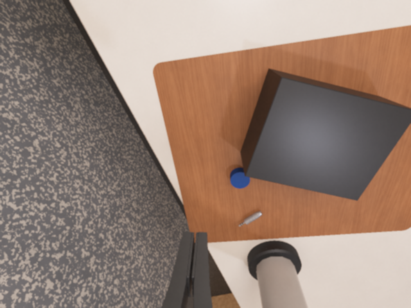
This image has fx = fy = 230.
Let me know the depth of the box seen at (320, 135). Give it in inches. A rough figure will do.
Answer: Depth: 9 in.
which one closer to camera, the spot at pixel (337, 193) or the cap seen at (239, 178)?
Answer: The spot at pixel (337, 193) is closer to the camera.
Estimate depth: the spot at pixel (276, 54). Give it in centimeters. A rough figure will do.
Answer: 26 cm from the camera.
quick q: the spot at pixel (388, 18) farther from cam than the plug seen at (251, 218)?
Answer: no
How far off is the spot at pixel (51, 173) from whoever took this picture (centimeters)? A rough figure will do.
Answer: It's 52 cm away.
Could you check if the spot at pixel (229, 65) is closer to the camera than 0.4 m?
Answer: yes
